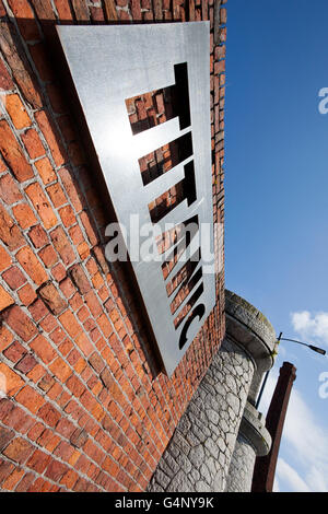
1. how far apart the spot at <105, 226> and the brick at <51, 137>
~447 millimeters
2. how far apart the spot at <53, 130> and the spot at <51, 18>
~367 millimeters
3. What is the distance between the camera and the brick at <51, 137>?
~1134 millimeters
4. how far past the spot at <51, 18> is the spot at <105, 226>, depth-wise
~377 millimeters
